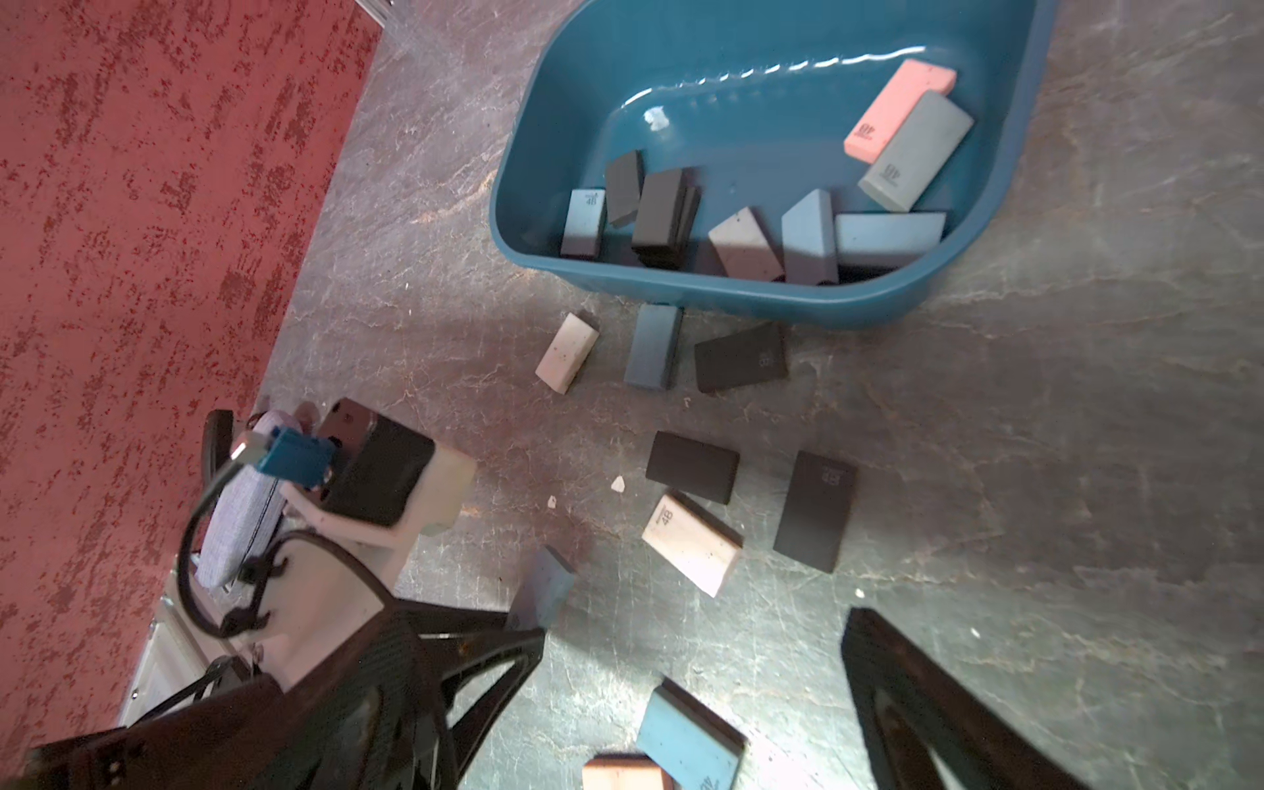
Query: I need the black eraser located at (695, 467) at the pink eraser located at (919, 78). Do I move it left or right in the picture?
A) left
B) right
Result: B) right
Query: Quick check: is the black eraser located at (695, 467) more than 60 millimetres wide?
A) No
B) Yes
Result: A) No
Query: To place the blue eraser located at (691, 747) at the pink eraser located at (919, 78), would a person move it down or up in the picture?
A) up
B) down
Result: A) up
Query: Which side of the image would the pink eraser located at (919, 78) move toward on its way to the blue eraser located at (691, 747), the left or the right?
A) left
B) right
Result: A) left
Query: Down or up in the picture: which way must the pink eraser located at (919, 78) go to end up at the black eraser located at (695, 467)?
A) down
B) up
Result: A) down
